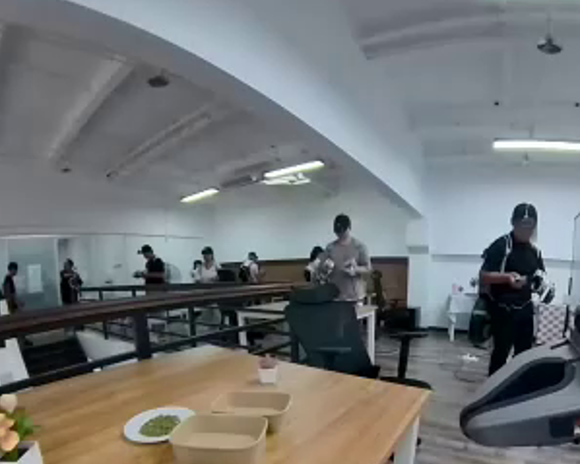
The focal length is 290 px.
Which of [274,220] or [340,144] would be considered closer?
[340,144]

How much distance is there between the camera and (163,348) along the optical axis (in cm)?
127.1

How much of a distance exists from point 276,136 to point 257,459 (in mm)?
5236

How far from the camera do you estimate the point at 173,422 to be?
21.08 inches

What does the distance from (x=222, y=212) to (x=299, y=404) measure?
6.60m

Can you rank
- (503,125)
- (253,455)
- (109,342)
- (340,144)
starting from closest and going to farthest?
(253,455) < (340,144) < (503,125) < (109,342)

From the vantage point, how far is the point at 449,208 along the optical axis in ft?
14.95

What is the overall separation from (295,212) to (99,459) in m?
5.77

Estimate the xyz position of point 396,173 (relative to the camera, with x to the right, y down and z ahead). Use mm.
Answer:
(1329, -802, 3755)

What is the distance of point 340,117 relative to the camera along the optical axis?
106.79 inches

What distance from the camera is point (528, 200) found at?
382.7 cm

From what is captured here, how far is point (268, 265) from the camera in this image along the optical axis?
6064 mm

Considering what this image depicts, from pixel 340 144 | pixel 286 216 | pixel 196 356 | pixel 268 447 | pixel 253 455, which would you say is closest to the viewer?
pixel 253 455

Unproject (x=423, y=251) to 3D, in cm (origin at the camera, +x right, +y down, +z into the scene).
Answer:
(223.5, 23.7, 468.5)

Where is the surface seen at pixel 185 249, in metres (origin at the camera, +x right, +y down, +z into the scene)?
(-2.452, 0.330, 7.066)

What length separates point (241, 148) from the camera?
5.71 meters

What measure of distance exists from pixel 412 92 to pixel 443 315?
342.0cm

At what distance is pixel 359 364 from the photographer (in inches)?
61.13

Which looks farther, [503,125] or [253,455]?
[503,125]

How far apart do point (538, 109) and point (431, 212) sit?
227.0 centimetres

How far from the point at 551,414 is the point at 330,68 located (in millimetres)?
3031

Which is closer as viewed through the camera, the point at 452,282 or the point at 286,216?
the point at 452,282

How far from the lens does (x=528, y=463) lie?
36.80 inches
